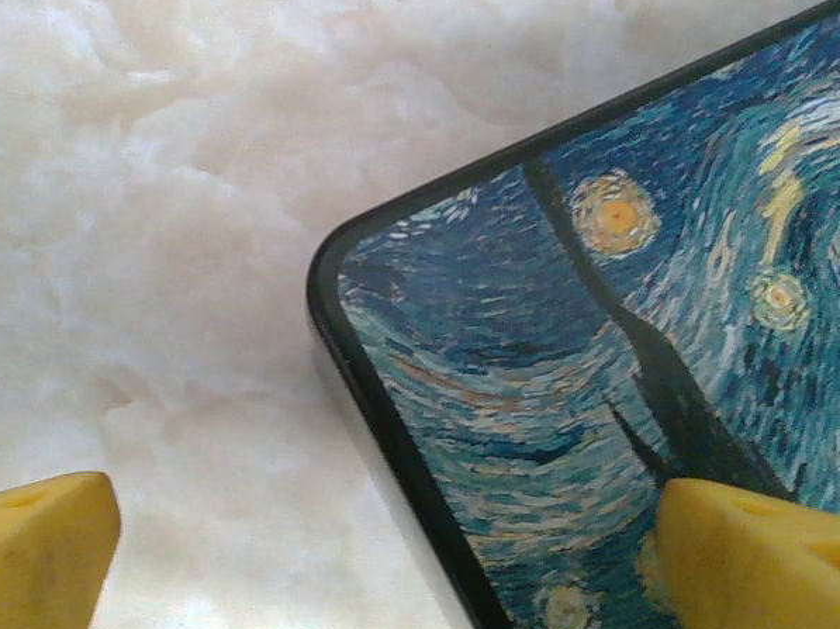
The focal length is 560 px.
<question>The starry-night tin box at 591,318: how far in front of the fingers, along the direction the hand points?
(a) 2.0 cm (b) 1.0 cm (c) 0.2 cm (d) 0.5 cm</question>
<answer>a</answer>
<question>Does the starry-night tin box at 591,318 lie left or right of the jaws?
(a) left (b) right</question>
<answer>b</answer>
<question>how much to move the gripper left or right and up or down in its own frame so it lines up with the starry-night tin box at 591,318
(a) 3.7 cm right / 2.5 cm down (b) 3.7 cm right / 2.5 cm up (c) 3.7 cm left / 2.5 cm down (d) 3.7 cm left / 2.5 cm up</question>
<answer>b</answer>
